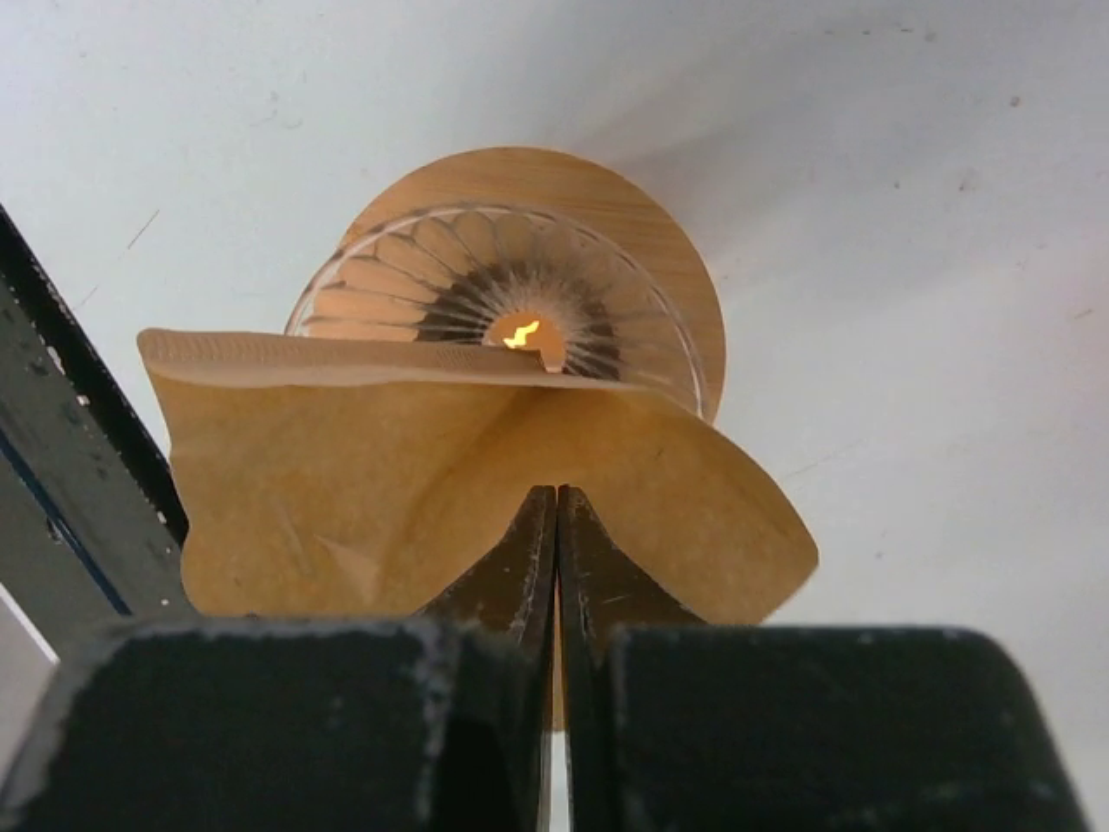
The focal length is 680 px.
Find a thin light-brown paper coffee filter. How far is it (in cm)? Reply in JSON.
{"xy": [349, 472], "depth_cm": 14.6}
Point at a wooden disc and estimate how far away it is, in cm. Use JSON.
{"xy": [564, 182], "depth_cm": 17.7}
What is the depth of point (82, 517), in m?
0.390
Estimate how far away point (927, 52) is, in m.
0.284
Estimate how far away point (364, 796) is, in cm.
2.9
